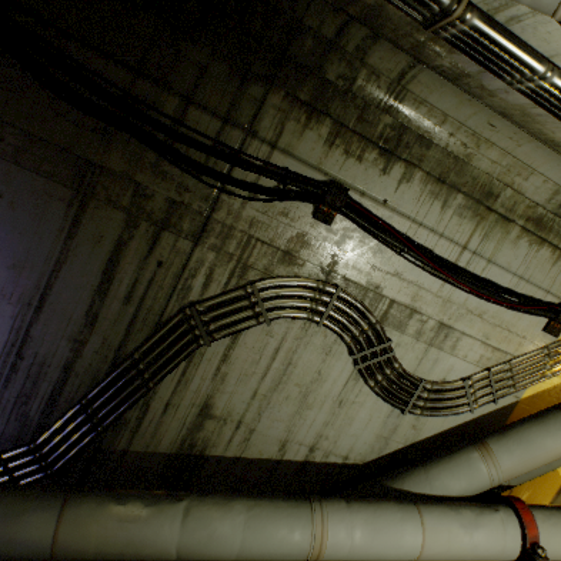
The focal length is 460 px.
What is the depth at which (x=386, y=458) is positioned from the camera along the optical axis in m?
5.27

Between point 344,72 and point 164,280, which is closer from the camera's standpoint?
point 344,72

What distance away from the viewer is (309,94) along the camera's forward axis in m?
3.98

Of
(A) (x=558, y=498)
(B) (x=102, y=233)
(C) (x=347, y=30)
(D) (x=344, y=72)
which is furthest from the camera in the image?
(A) (x=558, y=498)

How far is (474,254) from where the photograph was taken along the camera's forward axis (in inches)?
181

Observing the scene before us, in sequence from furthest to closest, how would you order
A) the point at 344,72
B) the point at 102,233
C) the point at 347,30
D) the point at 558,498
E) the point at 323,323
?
the point at 558,498, the point at 323,323, the point at 102,233, the point at 344,72, the point at 347,30

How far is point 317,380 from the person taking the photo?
487 centimetres

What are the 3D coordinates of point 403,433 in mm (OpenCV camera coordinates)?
(1424, 1746, 5188)

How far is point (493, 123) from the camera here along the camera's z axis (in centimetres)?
395

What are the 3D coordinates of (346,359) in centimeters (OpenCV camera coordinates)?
(71, 83, 482)

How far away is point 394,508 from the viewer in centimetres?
421

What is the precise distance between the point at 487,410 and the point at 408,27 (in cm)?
424

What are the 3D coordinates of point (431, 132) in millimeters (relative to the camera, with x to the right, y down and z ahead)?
(1448, -1415, 4159)

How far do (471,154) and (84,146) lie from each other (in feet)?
11.5

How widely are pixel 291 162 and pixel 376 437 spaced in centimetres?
319

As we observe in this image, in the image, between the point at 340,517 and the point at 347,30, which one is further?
the point at 340,517

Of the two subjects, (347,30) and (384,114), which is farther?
(384,114)

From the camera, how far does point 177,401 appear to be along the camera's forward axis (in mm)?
4776

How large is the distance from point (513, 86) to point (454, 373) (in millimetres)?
3253

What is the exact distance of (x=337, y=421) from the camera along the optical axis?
505 centimetres

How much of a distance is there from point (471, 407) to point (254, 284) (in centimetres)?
288

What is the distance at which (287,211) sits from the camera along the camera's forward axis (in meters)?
4.29

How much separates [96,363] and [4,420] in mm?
993
